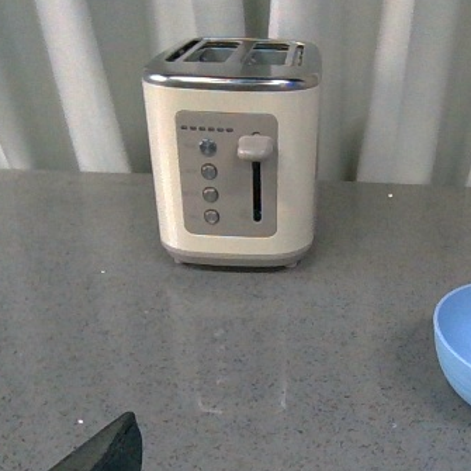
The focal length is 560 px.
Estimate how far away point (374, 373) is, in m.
0.418
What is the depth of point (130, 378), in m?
0.404
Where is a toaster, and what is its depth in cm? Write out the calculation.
Position in the image: (231, 103)
Endpoints: (151, 151), (317, 151)
Size in the image = 317 - 151 = 166 px
Physical size ≈ 14.2 cm
Distance from the camera = focal length · physical size / size in the image = 560 · 14.2 / 166 = 47.9 cm
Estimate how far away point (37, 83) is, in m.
0.733
